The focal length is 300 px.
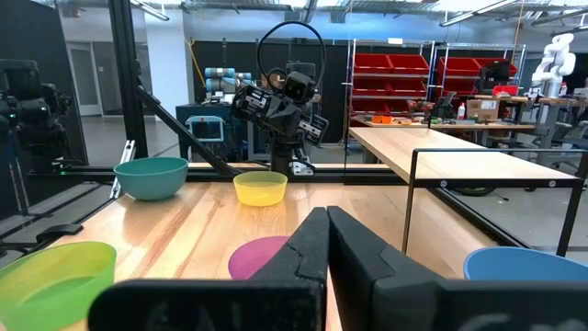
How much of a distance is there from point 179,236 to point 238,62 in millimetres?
3516

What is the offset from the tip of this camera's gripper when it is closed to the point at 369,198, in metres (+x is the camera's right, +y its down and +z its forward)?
(0.157, 0.051, 0.562)

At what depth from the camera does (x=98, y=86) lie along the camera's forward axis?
3.794 metres

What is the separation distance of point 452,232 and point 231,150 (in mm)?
2536

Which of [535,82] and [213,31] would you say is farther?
[213,31]

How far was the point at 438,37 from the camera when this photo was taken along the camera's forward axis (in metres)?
4.615

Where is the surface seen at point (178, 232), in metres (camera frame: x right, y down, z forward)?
(-0.199, 0.111, 0.506)

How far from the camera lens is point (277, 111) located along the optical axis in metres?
0.580

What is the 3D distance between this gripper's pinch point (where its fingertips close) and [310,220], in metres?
0.017

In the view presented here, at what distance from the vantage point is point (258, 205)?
0.619 meters

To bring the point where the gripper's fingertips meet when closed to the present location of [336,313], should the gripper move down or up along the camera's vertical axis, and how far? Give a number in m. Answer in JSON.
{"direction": "down", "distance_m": 0.145}

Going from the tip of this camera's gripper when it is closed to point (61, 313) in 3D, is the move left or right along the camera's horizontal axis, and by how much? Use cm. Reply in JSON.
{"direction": "left", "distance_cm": 24.9}

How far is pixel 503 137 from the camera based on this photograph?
3.497 m

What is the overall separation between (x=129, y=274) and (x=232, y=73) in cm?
255.8

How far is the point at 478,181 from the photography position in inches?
13.12

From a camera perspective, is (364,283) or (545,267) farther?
(545,267)

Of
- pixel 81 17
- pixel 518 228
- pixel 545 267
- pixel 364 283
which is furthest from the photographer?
pixel 81 17

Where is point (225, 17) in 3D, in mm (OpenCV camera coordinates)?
(-1030, -2215, 4363)

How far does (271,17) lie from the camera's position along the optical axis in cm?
441.5

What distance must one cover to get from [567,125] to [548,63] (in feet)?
2.268

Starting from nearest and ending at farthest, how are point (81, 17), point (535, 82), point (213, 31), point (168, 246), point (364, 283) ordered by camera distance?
point (364, 283)
point (168, 246)
point (535, 82)
point (81, 17)
point (213, 31)

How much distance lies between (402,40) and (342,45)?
91.1 centimetres

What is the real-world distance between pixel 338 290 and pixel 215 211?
536 mm

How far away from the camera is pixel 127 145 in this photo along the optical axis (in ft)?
2.341

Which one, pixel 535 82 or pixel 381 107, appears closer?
pixel 535 82

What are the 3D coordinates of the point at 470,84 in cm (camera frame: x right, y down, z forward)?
(263.8, -124.8, 443.6)

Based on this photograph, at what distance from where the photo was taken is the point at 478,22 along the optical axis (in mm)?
4600
